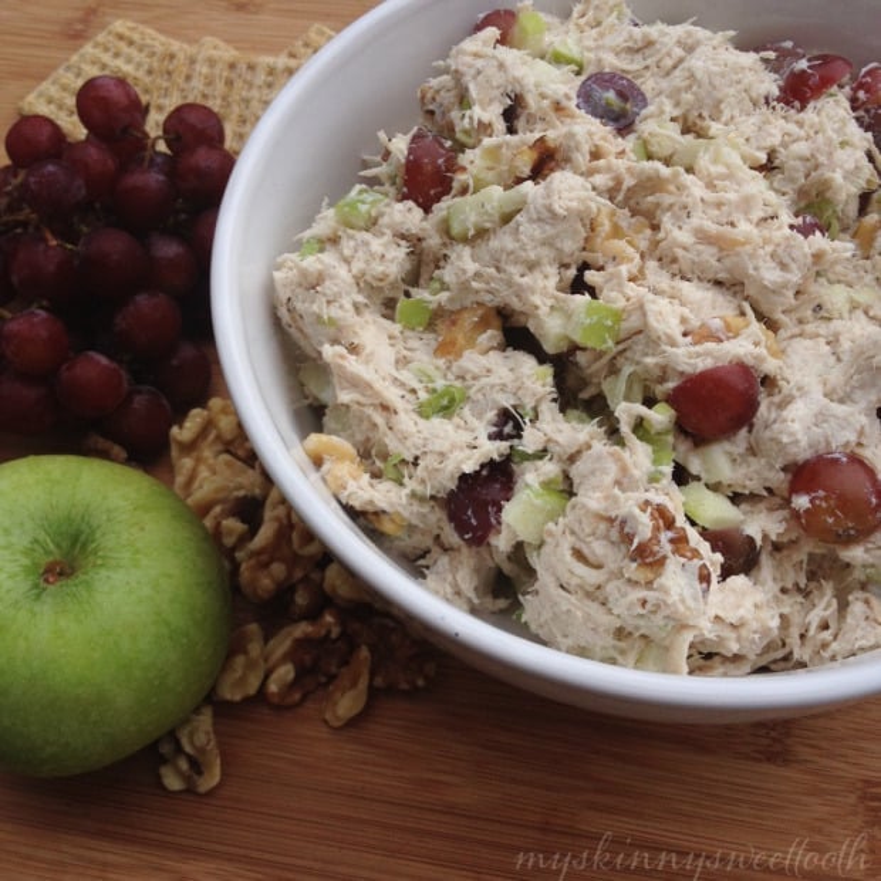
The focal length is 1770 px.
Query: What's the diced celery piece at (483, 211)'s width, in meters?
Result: 0.010 m
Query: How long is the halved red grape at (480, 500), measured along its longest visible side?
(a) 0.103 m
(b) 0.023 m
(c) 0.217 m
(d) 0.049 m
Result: b
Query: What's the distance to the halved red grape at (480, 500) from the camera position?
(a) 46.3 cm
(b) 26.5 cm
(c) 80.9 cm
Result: a
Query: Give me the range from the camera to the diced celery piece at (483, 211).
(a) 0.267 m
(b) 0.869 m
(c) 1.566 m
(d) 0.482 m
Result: d
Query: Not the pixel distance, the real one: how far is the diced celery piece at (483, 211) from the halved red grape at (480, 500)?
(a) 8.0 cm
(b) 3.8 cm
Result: a
